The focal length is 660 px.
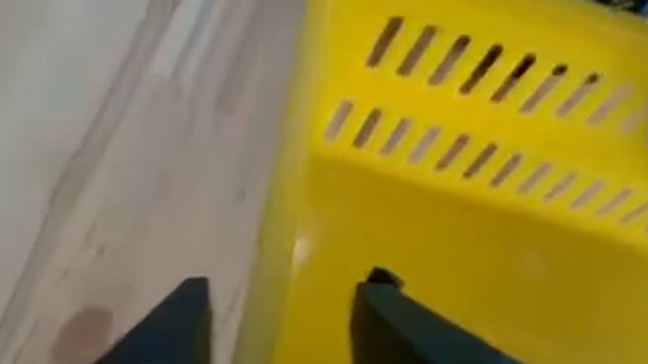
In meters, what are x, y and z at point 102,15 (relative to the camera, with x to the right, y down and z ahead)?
(-0.089, -0.067, 0.255)

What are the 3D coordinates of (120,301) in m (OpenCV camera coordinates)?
(-0.077, 0.045, 0.240)

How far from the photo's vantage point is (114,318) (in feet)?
0.78

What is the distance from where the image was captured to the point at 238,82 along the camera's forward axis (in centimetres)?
27.6

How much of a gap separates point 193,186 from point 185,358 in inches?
7.52

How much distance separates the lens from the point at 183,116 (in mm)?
263

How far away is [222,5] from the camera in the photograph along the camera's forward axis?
0.913 feet

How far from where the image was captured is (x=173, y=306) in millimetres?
90

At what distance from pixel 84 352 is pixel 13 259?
1.69 inches

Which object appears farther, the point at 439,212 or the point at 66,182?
the point at 66,182

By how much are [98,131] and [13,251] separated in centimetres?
5.6

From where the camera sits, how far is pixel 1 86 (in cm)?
23.4

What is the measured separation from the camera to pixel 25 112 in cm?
23.6

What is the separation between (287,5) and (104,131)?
99 millimetres

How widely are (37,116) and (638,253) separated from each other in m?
0.20

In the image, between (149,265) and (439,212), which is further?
(149,265)

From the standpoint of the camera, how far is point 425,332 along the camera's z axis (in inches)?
3.39

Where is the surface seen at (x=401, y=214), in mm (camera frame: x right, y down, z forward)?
(19, 8, 173)

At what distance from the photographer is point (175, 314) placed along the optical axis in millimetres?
87
